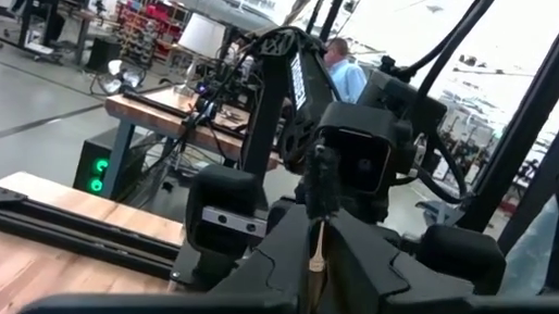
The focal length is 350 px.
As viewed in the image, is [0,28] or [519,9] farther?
[0,28]

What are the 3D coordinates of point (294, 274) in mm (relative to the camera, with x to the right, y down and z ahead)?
(3, 21, 64)

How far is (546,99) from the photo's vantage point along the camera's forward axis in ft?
1.63

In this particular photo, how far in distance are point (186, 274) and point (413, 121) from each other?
1.388ft

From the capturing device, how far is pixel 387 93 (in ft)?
0.86

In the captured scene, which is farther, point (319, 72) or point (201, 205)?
point (319, 72)

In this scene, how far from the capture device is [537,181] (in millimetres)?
2284

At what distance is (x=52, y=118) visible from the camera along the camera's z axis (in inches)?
130.44

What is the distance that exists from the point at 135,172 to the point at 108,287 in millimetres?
1675

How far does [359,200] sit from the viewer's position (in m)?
0.22

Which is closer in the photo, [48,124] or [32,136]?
[32,136]

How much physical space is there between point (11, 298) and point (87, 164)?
1657 mm

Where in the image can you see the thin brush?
(317, 258)

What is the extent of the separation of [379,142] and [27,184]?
0.68m

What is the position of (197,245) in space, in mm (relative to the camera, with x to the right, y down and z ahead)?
(-56, 60, 239)

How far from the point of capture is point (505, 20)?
150.55 inches

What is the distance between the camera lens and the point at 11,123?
289.4 centimetres

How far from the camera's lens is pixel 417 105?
0.26 metres
